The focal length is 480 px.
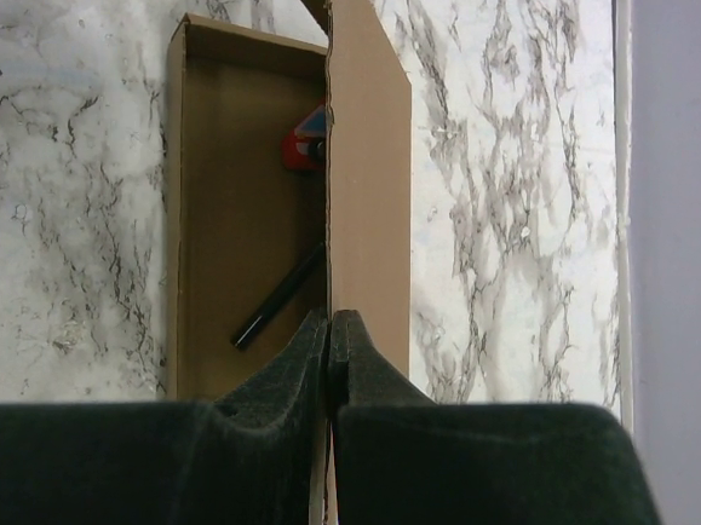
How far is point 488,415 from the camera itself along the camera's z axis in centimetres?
3.4

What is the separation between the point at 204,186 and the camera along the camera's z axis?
0.811 feet

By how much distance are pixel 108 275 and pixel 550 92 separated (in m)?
0.375

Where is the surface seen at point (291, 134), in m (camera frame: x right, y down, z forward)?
(-0.032, -0.070, 0.261)

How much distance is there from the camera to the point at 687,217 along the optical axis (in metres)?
0.459

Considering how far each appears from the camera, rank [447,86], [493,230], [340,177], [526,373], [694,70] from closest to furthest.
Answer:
[340,177] → [447,86] → [493,230] → [526,373] → [694,70]

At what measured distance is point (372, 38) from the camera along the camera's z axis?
0.626ft

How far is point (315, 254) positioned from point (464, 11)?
0.739 feet

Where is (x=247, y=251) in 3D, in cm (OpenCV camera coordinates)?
(-5.6, -0.6, 26.1)

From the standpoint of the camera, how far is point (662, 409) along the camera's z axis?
48.5cm

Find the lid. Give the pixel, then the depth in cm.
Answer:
(368, 184), 18.1 cm

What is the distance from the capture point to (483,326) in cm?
36.7

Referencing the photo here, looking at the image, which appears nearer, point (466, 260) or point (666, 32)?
point (466, 260)

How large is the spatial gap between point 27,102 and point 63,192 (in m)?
0.042

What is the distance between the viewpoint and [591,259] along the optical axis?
447mm

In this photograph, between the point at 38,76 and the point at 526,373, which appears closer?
the point at 38,76

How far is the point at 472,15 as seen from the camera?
1.174 ft

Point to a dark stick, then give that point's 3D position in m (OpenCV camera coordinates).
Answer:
(277, 299), at (-0.040, 0.020, 0.264)

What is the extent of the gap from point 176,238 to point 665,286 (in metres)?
0.475
